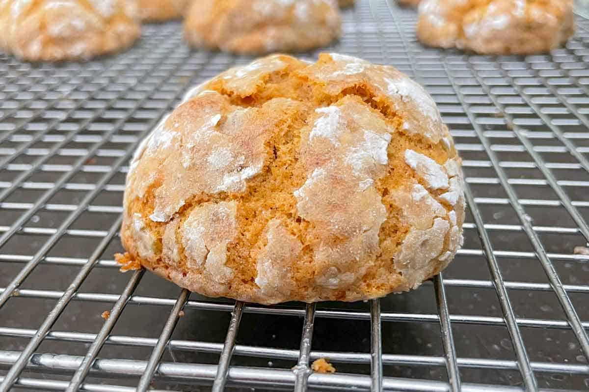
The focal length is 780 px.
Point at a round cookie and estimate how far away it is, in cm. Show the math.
Location: (297, 183)
Endpoints: (125, 200), (460, 170)
Apparent size = √((460 - 125)² + (200 - 170)²) = 336 px
Real size ≈ 5.4 cm
Distance from the camera = focal length · real size / apparent size = 780 · 5.4 / 336 = 12.5 cm
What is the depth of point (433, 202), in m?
0.124
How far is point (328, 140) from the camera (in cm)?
12.4
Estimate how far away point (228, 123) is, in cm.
12.9
